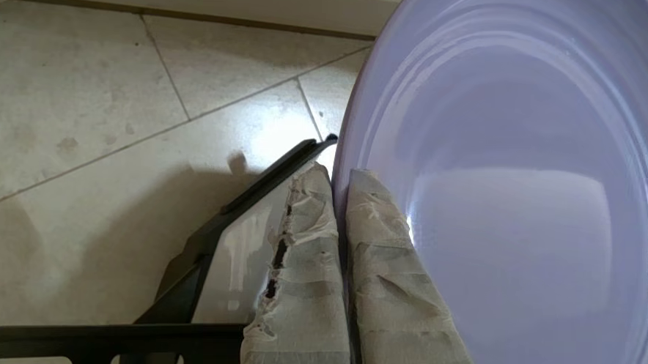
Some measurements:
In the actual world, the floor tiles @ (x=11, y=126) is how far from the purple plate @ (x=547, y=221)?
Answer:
23.7 inches.
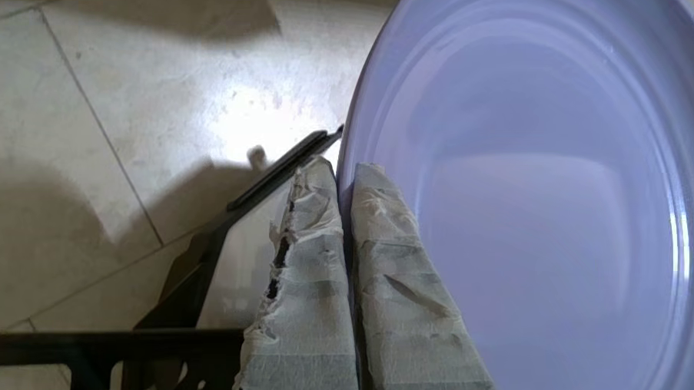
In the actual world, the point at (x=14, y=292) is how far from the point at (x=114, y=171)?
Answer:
7.3 inches.
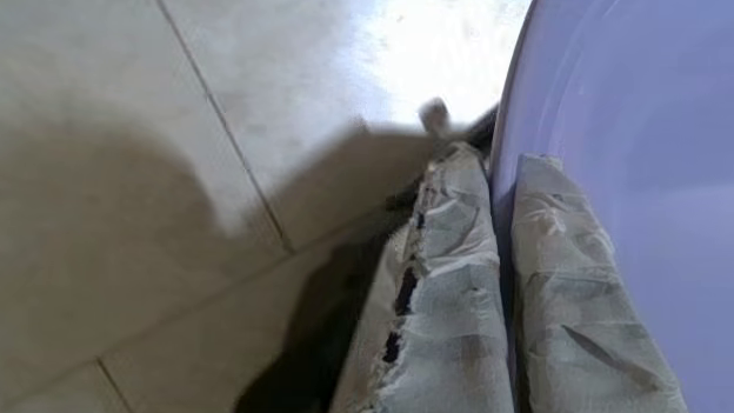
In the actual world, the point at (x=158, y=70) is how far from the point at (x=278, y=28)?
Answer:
4.0 inches.
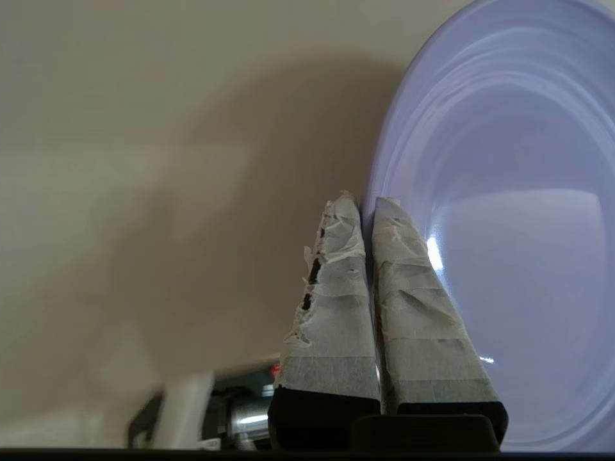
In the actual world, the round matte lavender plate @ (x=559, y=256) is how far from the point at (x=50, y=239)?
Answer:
8.5 inches.
